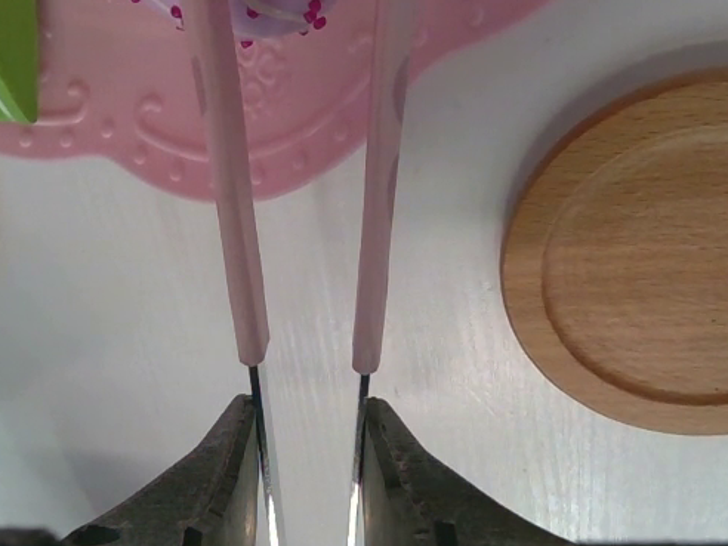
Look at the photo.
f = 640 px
Question: Looking at this photo directly, which side of the picture is the brown coaster at column 722, row 249 on, left or right?
Answer: right

Question: Which side edge, right or left, could the brown coaster at column 722, row 249 reach with the shorter sideways trip?
Answer: right

